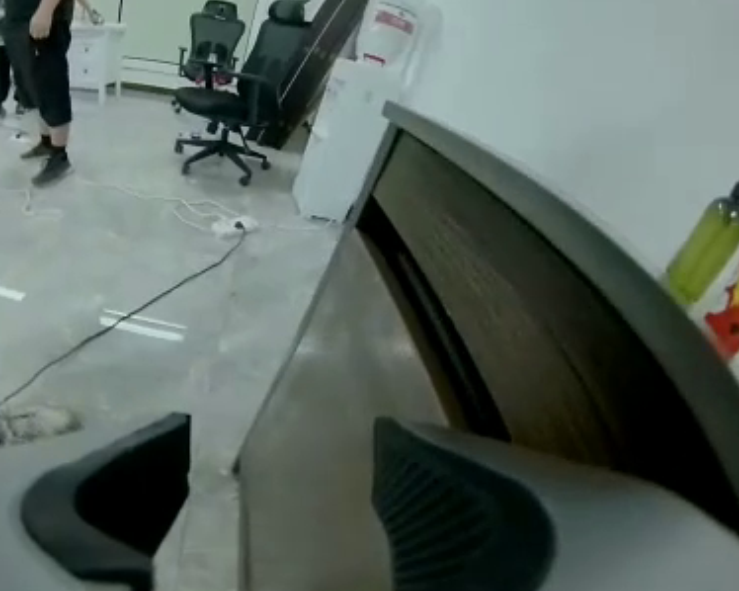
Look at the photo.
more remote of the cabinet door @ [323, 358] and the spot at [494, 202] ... cabinet door @ [323, 358]
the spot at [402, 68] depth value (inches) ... 48.6
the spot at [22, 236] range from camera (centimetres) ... 59.0
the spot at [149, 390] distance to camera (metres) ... 0.603
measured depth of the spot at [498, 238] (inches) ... 4.5
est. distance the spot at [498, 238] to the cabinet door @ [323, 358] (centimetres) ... 18.1
